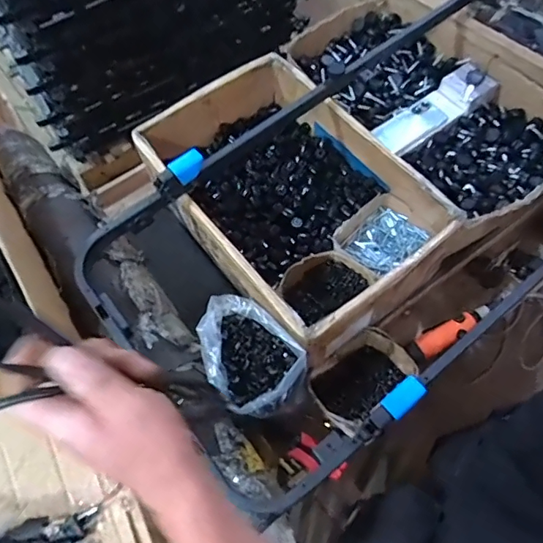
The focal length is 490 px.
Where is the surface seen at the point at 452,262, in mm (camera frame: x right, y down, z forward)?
(345, -17, 924)

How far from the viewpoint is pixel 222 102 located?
100.6 cm

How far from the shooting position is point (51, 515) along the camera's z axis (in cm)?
58.4

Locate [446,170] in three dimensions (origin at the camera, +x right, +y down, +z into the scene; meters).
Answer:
(0.353, -0.205, 0.982)

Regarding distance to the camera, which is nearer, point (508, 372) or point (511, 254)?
point (511, 254)

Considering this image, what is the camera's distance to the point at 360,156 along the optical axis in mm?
943

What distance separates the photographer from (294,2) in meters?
1.924

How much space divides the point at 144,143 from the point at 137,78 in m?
1.255

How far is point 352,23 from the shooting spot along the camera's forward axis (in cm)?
118.4

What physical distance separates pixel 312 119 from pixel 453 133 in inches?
11.65

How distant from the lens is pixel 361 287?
2.829 ft

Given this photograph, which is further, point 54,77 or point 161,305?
point 54,77

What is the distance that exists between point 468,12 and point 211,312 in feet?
2.983

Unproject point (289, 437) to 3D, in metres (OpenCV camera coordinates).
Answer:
(0.032, 0.293, 0.855)

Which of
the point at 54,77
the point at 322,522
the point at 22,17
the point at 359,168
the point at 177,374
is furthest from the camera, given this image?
the point at 54,77

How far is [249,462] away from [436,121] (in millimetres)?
785

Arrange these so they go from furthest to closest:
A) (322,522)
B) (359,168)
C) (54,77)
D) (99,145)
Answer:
(99,145), (54,77), (322,522), (359,168)

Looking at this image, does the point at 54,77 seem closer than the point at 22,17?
No

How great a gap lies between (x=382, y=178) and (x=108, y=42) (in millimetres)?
1329

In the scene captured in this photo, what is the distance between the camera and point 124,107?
6.665 feet

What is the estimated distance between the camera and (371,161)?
3.030ft

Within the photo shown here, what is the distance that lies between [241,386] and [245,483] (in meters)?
0.146

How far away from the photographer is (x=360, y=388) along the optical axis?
0.840m
